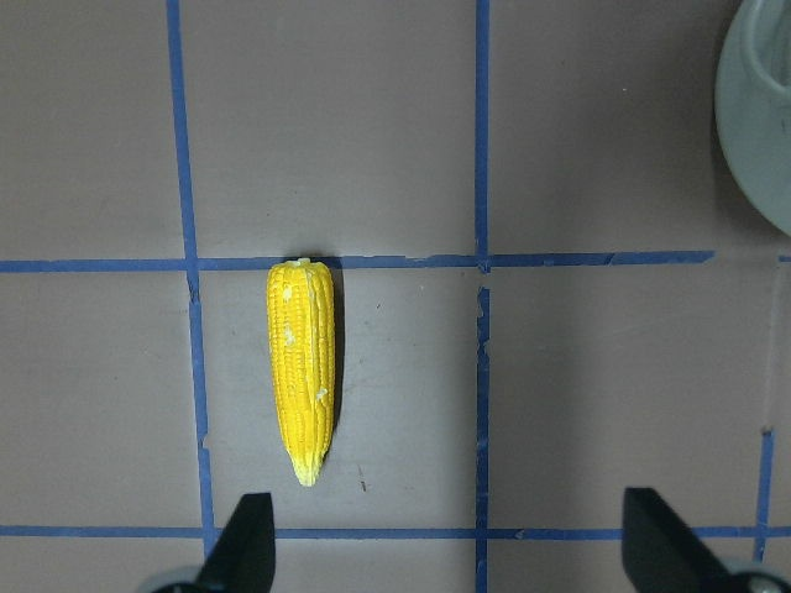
| planar fingertip move to the corn seen at (300, 311) | left: 8.6 cm, up: 1.9 cm |
| forward reach from fingertips to the corn seen at (300, 311) | 27.0 cm |
